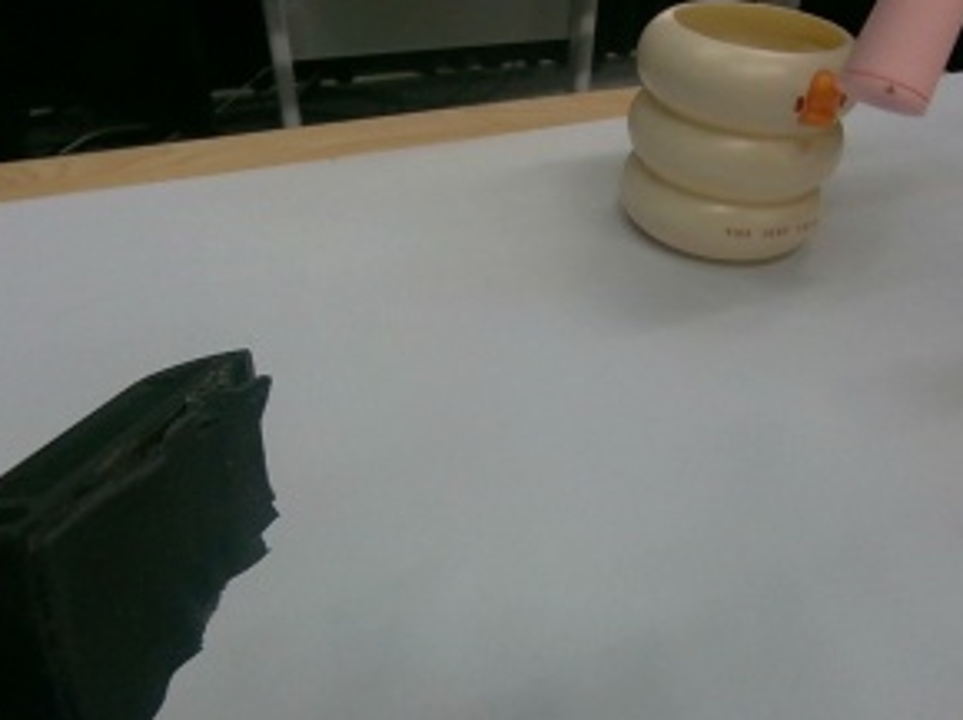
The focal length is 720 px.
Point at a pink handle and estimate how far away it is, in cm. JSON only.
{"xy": [911, 31], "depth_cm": 22.7}
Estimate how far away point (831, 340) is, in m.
0.310
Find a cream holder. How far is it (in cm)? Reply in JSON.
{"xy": [738, 107], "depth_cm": 30.0}
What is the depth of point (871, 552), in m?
0.226
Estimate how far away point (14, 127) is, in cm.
156.4
